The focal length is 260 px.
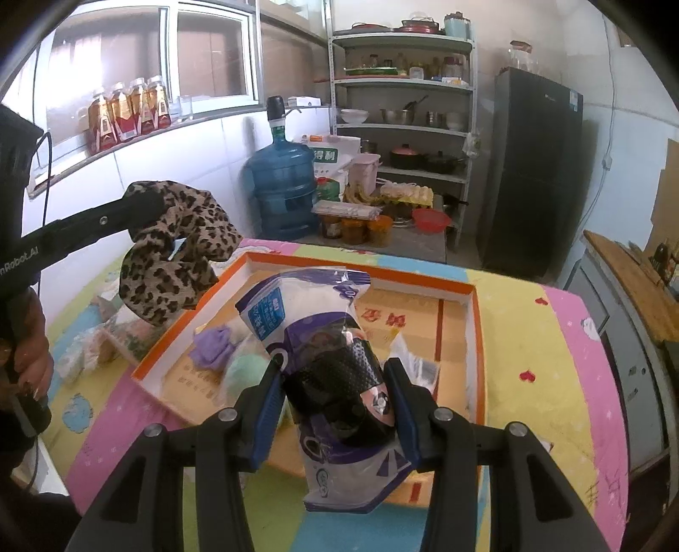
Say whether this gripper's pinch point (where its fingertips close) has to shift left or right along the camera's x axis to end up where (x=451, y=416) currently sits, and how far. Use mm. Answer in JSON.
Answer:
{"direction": "right", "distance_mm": 36}

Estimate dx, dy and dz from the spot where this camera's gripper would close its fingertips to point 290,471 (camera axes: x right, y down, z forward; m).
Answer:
(-0.033, 0.083, 0.018)

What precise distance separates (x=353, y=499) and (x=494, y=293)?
30.6 centimetres

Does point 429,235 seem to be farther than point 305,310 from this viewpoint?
Yes

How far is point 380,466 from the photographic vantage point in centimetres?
8.4

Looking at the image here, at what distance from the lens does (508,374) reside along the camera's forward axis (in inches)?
8.03

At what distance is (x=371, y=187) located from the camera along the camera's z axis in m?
1.35

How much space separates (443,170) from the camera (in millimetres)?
1592

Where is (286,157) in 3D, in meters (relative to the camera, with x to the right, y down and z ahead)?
(-0.185, -0.516, 0.855)

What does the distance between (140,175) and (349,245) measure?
2.513 ft

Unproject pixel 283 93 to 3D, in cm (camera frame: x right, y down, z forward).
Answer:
(-31.9, -121.6, 118.2)

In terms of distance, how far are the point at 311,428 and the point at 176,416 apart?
0.18 metres

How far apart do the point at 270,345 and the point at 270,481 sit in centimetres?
12.4

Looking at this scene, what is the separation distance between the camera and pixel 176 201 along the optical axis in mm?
127

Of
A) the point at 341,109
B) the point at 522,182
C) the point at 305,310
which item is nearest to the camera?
the point at 305,310

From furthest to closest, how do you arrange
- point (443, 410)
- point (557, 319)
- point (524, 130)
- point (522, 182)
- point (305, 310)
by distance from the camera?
point (522, 182), point (524, 130), point (557, 319), point (305, 310), point (443, 410)

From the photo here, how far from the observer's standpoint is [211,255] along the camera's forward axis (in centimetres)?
13.9

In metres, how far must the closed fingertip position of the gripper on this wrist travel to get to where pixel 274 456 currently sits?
0.10

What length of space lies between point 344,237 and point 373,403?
3.079 feet

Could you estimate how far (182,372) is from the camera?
8.72 inches

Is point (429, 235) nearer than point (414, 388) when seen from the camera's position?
No

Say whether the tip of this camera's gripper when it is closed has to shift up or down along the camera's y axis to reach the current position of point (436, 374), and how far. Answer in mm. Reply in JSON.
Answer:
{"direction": "down", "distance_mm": 24}

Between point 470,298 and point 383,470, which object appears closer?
point 383,470

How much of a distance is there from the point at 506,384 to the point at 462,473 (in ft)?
0.65

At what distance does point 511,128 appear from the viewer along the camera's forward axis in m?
1.04

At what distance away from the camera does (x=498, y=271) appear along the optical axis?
1.67m

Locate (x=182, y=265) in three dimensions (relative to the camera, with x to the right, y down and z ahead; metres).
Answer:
(-0.087, -0.018, 0.129)
